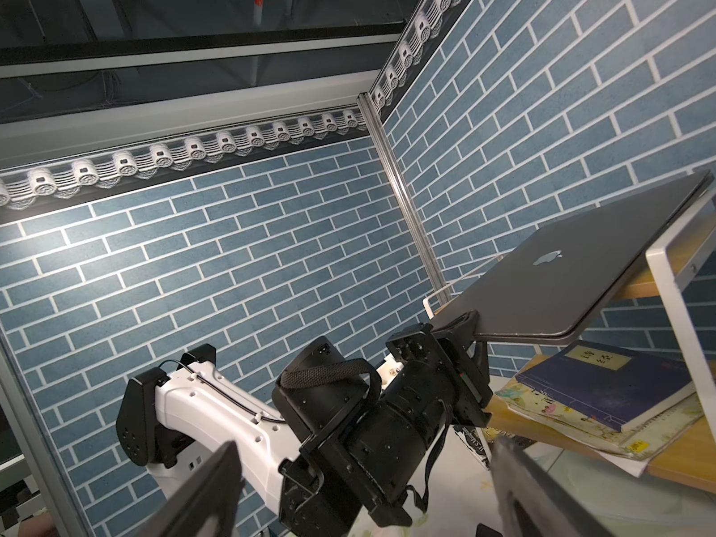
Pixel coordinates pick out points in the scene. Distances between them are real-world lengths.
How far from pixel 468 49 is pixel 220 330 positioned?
2.769ft

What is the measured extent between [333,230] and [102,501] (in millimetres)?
769

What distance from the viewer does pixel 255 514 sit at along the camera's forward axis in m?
0.719

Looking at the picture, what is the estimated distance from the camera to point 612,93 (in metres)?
0.511

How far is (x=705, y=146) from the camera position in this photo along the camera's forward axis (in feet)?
1.434

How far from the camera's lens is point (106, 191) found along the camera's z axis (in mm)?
698

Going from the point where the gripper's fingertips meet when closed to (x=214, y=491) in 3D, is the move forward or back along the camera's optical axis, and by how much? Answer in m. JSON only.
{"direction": "back", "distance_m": 0.018}

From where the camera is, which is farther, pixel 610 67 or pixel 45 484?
pixel 45 484

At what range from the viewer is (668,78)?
450 millimetres

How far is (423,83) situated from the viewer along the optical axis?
0.837 metres

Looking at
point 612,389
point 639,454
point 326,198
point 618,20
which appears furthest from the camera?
point 326,198

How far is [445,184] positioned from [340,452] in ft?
2.648

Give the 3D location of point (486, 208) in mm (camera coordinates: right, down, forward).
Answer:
(338, -146, 801)

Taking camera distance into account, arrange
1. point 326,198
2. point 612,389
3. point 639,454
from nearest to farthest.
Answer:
point 639,454 → point 612,389 → point 326,198

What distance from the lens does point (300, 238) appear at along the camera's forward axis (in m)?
0.851

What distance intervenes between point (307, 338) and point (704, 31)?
85.8 centimetres

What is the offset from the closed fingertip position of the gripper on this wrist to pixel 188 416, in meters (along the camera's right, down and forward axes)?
(-0.179, 0.092, 0.219)

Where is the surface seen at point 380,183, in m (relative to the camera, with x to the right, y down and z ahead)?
(0.075, -0.259, 1.002)

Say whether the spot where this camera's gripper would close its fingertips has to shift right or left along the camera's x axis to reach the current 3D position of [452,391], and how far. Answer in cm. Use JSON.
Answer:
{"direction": "right", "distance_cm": 7.6}

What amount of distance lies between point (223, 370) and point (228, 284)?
19.5 cm

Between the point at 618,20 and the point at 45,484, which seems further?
the point at 45,484

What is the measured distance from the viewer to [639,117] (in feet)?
1.610

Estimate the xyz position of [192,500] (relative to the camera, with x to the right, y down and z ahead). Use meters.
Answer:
(-0.038, 0.050, 0.068)

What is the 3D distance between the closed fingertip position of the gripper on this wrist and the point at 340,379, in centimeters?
14.0

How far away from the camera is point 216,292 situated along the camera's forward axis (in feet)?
2.449

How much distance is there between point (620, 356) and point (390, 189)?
0.731m

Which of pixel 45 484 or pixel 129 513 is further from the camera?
pixel 129 513
